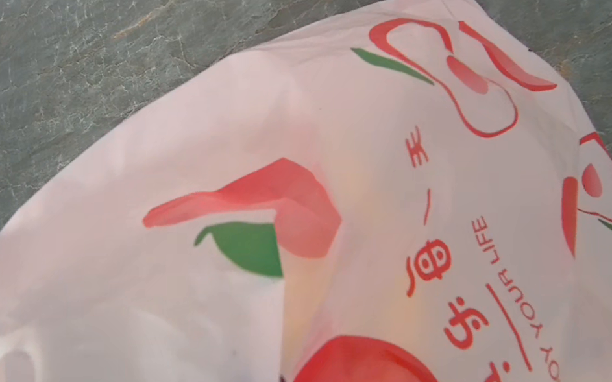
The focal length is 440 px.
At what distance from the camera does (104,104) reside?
43.0cm

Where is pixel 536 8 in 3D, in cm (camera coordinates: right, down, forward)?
(15.9, -12.1, 31.8)

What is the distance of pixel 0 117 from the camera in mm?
480

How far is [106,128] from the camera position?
42.6cm

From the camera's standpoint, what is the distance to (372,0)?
354 millimetres

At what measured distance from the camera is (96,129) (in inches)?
16.90

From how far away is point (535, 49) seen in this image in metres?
0.314

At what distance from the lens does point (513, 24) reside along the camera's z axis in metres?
0.320

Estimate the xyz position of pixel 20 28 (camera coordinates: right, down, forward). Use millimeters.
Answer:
(-355, -189, 491)

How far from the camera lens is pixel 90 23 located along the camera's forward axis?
1.486 feet

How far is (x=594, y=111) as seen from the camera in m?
0.300

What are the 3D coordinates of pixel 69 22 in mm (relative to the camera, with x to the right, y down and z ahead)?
(-276, -184, 465)
